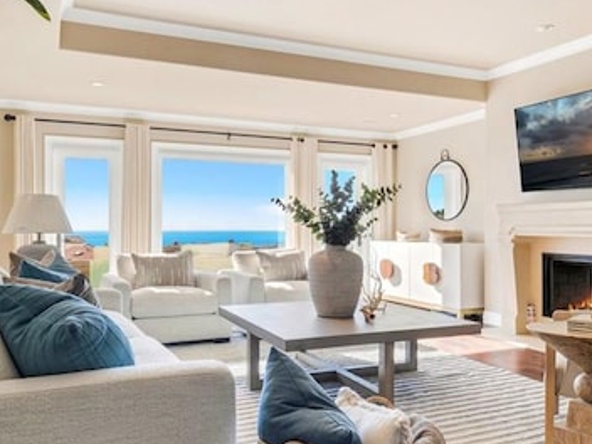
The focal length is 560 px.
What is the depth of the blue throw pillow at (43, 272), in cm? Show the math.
Opposite edges: (18, 266), (73, 274)
True span ≈ 28.3 cm
Span in the image = √((73 − 18)² + (274 − 266)²) = 56 px
Depth = focal length × true span / span in the image = 560 × 28.3 / 56 = 283.0 cm
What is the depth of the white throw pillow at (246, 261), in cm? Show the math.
Opposite edges: (231, 262), (260, 262)
True span ≈ 30.0 cm
Span in the image = 260 − 231 = 29 px
Depth = focal length × true span / span in the image = 560 × 30.0 / 29 = 579.3 cm
